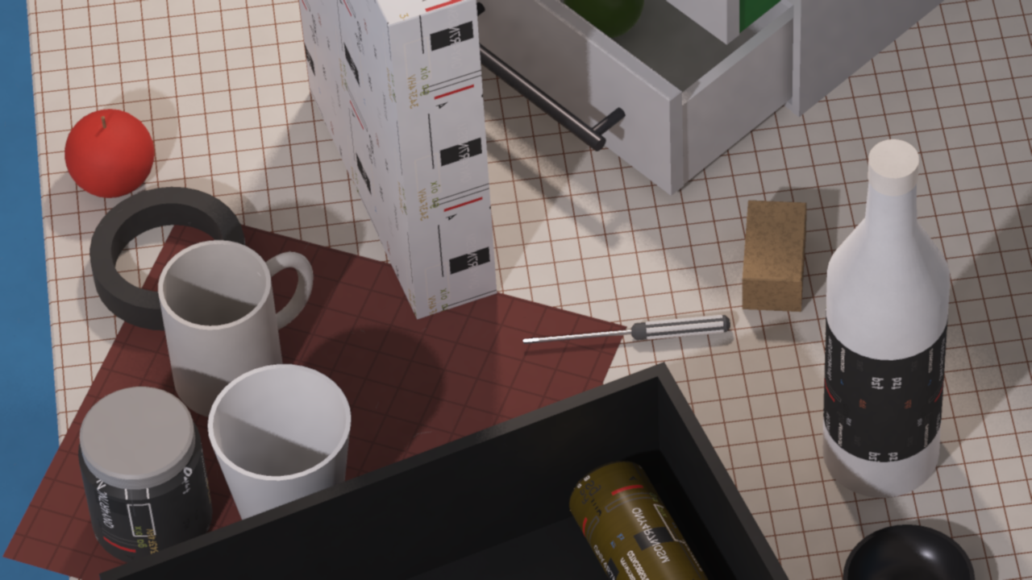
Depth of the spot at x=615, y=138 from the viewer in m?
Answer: approximately 2.99 m
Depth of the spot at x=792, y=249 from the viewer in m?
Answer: approximately 2.91 m
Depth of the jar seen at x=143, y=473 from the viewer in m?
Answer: approximately 2.74 m
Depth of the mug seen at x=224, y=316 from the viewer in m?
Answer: approximately 2.91 m
